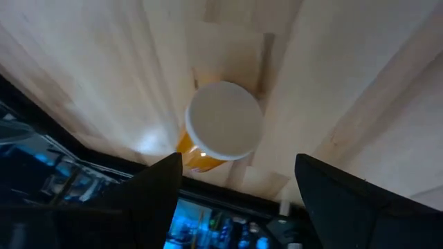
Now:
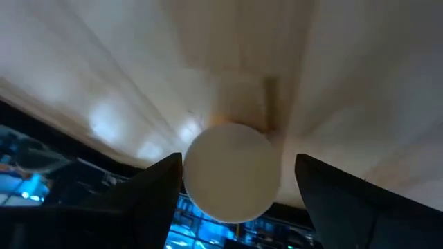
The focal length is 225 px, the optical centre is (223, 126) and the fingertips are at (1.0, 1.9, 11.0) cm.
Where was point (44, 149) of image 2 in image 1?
[7, 118]
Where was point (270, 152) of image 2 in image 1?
[257, 115]
